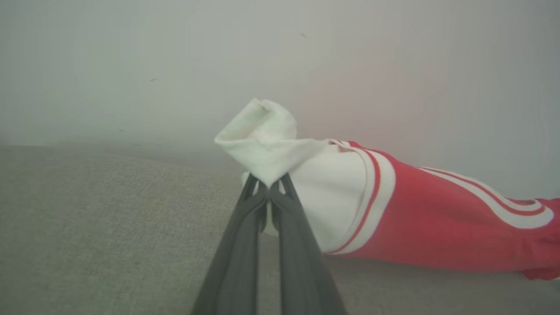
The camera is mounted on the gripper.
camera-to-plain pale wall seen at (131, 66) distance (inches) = 13.3
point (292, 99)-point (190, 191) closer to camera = point (190, 191)
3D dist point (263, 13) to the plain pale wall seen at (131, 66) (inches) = 8.9
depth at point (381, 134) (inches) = 15.9
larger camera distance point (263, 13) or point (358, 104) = point (358, 104)
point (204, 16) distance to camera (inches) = 11.7
